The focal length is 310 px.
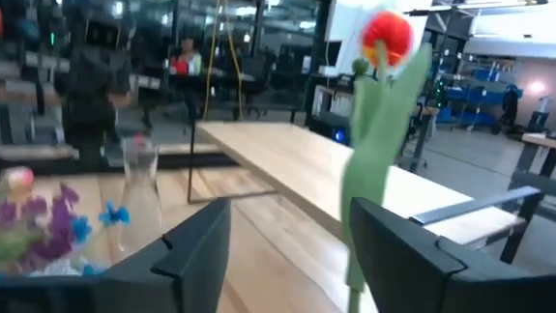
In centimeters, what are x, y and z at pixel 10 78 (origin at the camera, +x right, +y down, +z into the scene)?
(-120.8, -35.1, 136.6)

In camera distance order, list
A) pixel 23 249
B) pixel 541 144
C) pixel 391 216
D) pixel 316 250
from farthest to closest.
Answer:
1. pixel 541 144
2. pixel 316 250
3. pixel 23 249
4. pixel 391 216

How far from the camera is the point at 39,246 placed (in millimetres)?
314

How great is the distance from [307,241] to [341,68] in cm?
396.0

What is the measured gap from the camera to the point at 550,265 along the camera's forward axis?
6.879 ft

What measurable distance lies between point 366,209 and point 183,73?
3.985m

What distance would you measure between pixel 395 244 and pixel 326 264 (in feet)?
1.289

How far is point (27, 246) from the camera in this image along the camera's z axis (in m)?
0.309

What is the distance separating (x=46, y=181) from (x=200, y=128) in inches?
12.02

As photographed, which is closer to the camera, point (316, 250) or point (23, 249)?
point (23, 249)

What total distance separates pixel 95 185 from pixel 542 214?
10.318ft

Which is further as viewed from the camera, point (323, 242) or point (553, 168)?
point (553, 168)

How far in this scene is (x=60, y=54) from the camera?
41.6cm

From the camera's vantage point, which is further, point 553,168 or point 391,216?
point 553,168

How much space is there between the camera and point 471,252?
6.6 cm

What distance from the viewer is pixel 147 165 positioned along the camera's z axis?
38.9 centimetres

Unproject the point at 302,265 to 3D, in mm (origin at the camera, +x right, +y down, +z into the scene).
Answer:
(33, 150, 432)

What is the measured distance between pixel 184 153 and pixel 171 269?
0.718 m

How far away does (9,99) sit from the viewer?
1.273m

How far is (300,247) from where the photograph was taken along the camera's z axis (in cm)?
47.3

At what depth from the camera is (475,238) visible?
0.258 metres

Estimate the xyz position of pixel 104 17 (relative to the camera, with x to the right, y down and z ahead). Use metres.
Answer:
(-0.247, -0.198, 0.439)

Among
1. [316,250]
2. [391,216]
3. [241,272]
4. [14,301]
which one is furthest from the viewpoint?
[316,250]
